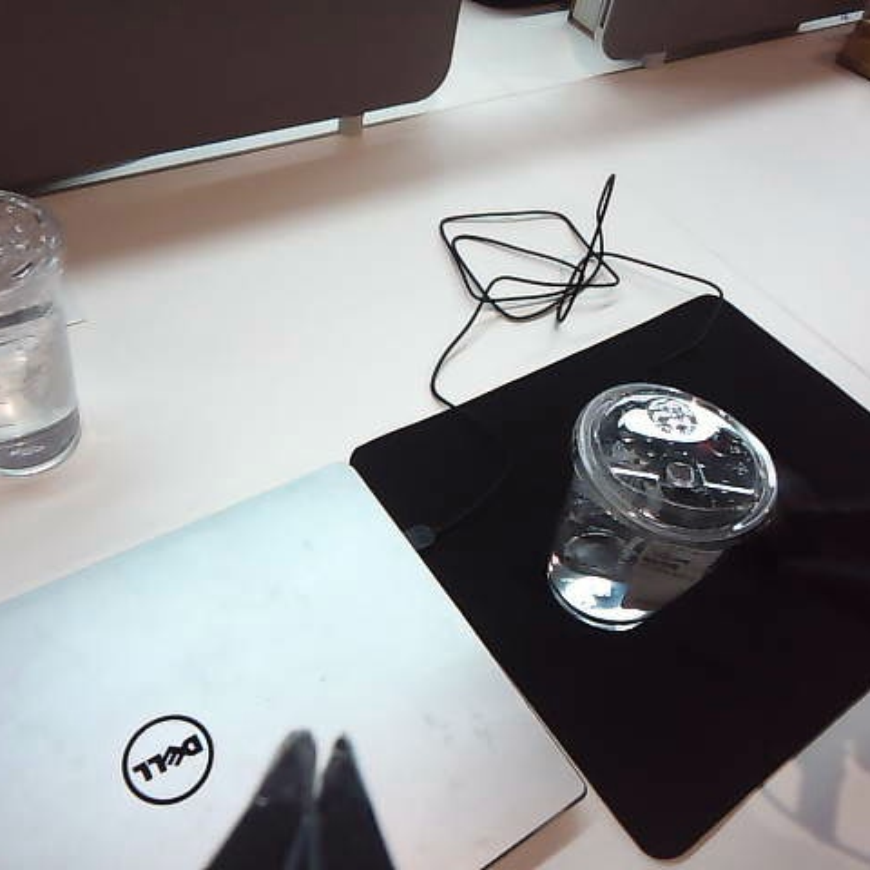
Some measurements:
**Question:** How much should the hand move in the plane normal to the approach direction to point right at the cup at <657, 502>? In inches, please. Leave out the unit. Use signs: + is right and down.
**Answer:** (+4.9, +5.1)

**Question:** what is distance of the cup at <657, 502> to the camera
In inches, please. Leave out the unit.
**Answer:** 14.9

